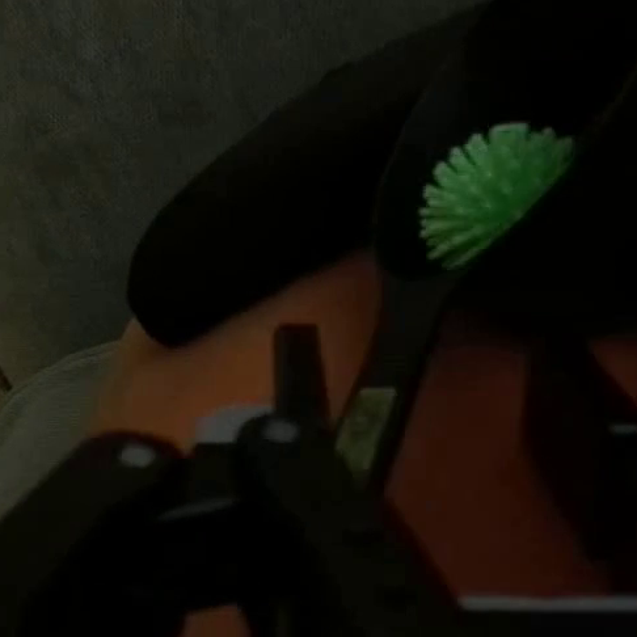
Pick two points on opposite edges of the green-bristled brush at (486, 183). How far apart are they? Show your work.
True size ≈ 3.4 cm
Endpoints: (426, 244), (542, 128)
Apparent size = √((542 − 426)² + (244 − 128)²) = 164 px
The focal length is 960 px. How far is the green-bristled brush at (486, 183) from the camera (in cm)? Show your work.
Depth = focal length × true size ÷ apparent size = 960 × 3.4 ÷ 164 = 19.9 cm
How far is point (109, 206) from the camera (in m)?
0.549
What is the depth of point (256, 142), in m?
0.270
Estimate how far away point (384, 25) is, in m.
0.478
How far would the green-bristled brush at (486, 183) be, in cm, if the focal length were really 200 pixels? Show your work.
Depth = focal length × true size ÷ apparent size = 200 × 3.4 ÷ 164 = 4.1 cm
